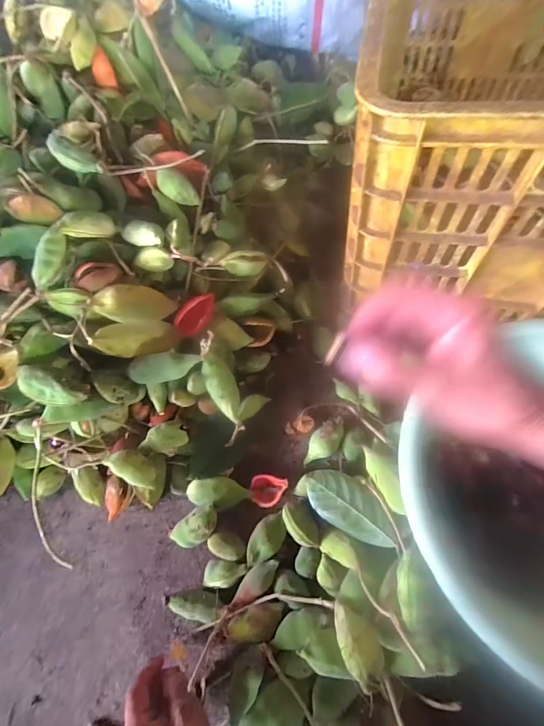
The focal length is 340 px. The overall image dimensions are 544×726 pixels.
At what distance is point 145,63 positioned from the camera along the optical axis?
566mm

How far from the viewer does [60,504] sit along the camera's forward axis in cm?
48.9

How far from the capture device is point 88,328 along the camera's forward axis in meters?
0.415

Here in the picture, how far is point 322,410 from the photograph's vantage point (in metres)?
0.506

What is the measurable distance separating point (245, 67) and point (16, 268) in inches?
23.03

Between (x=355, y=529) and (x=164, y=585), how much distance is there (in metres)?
0.257

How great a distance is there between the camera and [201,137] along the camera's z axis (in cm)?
58.9

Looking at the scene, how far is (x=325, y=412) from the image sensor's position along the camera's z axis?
50.6cm

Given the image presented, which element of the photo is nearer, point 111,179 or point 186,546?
point 186,546

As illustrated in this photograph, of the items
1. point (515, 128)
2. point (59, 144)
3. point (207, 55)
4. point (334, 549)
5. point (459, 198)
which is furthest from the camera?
point (207, 55)

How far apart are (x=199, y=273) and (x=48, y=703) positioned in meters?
0.560

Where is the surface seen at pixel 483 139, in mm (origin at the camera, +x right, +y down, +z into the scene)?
(174, -185, 282)

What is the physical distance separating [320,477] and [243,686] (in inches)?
9.22

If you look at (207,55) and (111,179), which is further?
(207,55)

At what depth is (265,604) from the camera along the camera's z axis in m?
0.410

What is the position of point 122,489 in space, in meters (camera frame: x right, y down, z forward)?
(-0.205, 0.173, 0.467)

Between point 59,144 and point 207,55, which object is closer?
point 59,144

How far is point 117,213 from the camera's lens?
0.499 metres

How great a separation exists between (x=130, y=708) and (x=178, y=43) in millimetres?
903

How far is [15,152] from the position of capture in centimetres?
50.0

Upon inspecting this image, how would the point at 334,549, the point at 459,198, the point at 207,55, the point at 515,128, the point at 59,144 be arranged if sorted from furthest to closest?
the point at 207,55
the point at 59,144
the point at 334,549
the point at 459,198
the point at 515,128

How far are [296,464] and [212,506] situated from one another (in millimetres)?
127

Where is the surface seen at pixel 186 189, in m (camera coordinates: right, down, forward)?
(-0.121, -0.244, 0.479)
